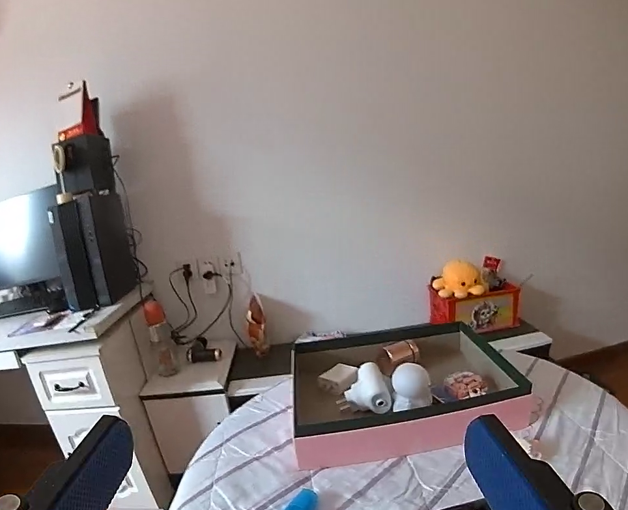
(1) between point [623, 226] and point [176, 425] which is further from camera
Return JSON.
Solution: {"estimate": "point [623, 226]"}
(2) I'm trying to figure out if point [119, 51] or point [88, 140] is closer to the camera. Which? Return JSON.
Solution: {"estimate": "point [88, 140]"}
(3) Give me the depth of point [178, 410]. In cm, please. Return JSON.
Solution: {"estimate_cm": 119}
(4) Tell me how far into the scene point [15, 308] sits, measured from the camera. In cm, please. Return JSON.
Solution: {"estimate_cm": 128}
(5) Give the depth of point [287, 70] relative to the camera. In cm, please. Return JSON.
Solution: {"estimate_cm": 143}
